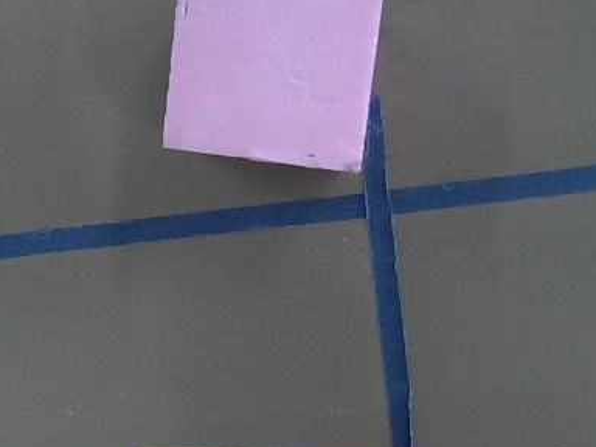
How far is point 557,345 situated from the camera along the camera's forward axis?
0.283 m

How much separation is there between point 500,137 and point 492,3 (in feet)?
0.157

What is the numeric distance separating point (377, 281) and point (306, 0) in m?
0.114

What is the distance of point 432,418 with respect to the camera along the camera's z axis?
0.284 metres

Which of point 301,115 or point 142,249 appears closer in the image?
point 301,115

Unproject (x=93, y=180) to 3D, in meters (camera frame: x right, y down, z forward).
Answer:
(-0.078, -0.016, 0.268)

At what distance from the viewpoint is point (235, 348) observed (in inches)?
10.94

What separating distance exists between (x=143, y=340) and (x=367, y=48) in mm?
142

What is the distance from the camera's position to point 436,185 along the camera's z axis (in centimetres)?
27.4

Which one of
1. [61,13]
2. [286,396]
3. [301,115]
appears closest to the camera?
[301,115]

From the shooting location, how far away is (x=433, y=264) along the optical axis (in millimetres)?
277

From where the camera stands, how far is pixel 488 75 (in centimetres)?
27.0

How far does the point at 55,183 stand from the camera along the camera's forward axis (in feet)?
0.878

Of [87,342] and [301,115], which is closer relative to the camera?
[301,115]

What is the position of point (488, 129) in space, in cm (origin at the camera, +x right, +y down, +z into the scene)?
(6.9, -3.4, 27.2)

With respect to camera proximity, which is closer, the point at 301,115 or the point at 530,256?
the point at 301,115

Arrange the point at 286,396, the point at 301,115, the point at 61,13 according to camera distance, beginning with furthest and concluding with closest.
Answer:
the point at 286,396
the point at 61,13
the point at 301,115

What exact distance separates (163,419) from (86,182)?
9.8 centimetres

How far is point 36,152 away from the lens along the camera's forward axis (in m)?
0.266

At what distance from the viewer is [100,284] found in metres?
0.273

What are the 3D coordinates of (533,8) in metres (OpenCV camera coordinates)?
(0.083, -0.077, 0.268)

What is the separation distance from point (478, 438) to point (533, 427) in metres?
0.021

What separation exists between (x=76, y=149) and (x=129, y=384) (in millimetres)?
94
